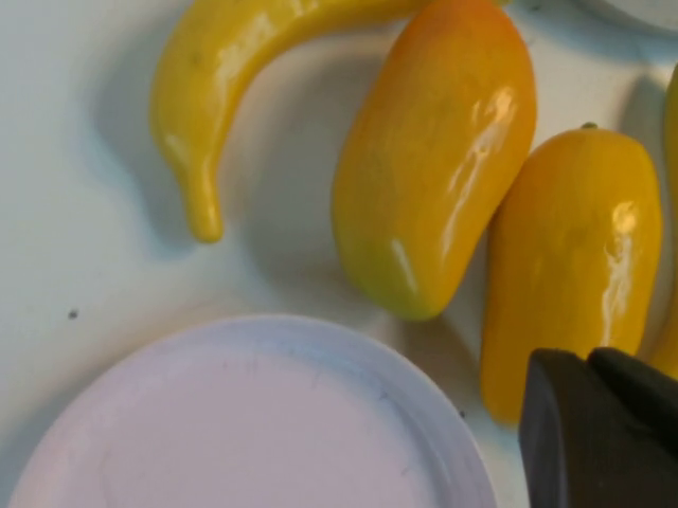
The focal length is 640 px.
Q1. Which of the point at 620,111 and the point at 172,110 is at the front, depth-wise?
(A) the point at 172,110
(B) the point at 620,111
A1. (A) the point at 172,110

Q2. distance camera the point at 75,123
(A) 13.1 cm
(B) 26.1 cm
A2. (B) 26.1 cm

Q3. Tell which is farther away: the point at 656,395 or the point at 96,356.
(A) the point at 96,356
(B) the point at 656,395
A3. (A) the point at 96,356

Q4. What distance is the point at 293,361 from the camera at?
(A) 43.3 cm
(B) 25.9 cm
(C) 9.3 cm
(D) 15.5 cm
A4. (B) 25.9 cm

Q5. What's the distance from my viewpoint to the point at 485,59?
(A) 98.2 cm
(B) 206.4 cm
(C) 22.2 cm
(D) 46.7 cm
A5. (C) 22.2 cm

